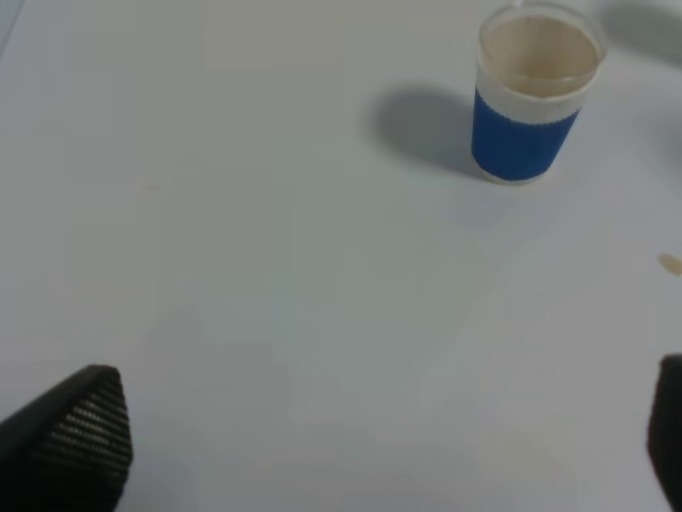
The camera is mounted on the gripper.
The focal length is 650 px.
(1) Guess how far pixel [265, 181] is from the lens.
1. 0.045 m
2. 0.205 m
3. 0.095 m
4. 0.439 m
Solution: 4.
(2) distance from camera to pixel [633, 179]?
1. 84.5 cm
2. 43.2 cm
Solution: 2.
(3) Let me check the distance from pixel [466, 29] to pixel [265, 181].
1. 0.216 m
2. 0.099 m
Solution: 1.
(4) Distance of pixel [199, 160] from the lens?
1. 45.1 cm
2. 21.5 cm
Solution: 1.
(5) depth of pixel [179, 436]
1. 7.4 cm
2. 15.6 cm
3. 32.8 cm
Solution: 3.
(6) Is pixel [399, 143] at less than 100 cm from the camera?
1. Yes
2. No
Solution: 1.
